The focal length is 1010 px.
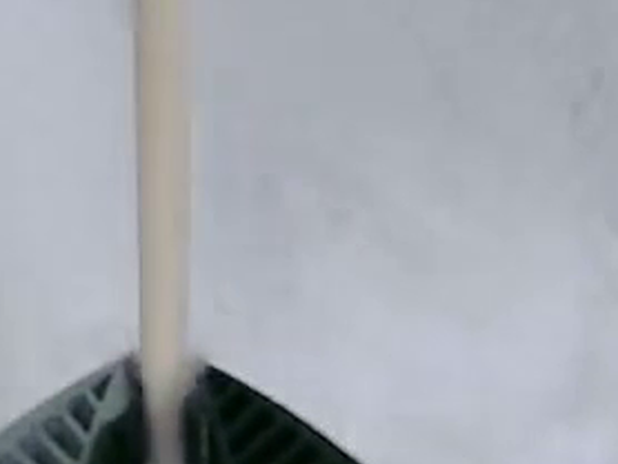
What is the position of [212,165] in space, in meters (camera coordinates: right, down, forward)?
(-0.016, -0.011, 0.170)

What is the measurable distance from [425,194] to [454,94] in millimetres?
18

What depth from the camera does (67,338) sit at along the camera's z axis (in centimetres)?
18.0

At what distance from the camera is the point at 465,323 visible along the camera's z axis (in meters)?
0.18

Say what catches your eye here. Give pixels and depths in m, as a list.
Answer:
- white table (570, 12): 0.163 m

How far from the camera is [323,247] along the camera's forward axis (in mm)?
177

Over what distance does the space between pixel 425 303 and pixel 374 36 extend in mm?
49

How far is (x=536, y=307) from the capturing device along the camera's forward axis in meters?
0.18

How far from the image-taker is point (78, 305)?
17.8cm

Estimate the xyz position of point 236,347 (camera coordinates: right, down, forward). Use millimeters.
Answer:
(-13, 21, 183)

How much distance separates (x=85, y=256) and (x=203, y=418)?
0.06 m

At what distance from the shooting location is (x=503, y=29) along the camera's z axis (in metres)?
0.16

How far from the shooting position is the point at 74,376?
18.4 centimetres

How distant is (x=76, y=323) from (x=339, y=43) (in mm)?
68

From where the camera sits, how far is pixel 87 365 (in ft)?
0.60
